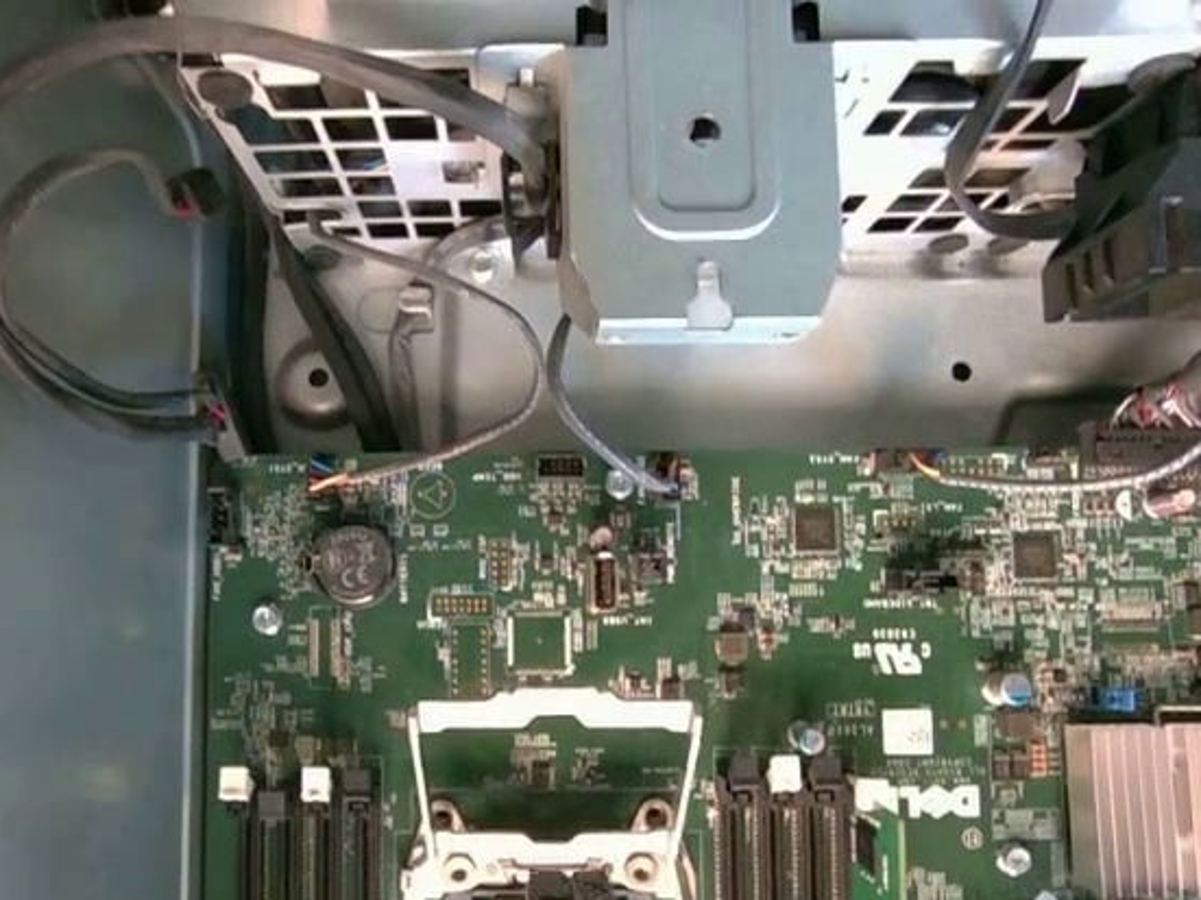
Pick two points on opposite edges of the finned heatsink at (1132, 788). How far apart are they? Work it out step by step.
Real size ≈ 4.3 cm
Edge pixels: (1132, 724), (1132, 898)
Size in pixels = 898 − 724 = 174 px
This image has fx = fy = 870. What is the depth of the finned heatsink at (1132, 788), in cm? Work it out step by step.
Distance from the camera = focal length × real size ÷ size in pixels = 870 × 4.3 ÷ 174 = 21.5 cm
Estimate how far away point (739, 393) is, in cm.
24.7
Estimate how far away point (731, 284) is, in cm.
15.2
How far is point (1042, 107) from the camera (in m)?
0.177
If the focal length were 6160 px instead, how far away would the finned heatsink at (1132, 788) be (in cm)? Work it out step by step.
Distance from the camera = focal length × real size ÷ size in pixels = 6160 × 4.3 ÷ 174 = 152.2 cm
